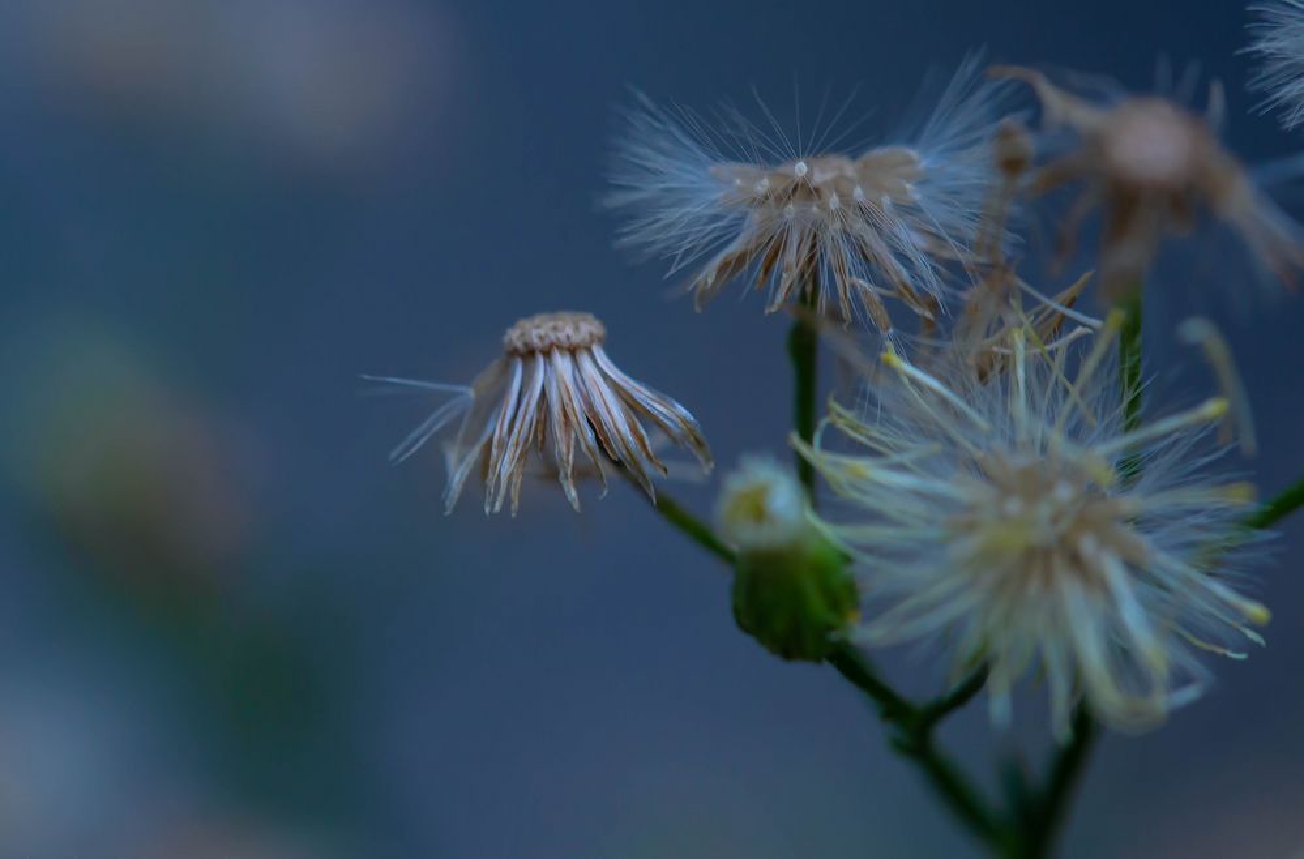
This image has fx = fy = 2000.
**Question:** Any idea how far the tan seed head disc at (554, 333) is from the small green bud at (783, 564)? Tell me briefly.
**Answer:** Close to 1 cm.

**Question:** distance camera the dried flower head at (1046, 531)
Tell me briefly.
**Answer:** The depth is 5 cm.

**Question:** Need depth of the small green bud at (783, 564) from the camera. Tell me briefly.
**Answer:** I'd say 5 cm.

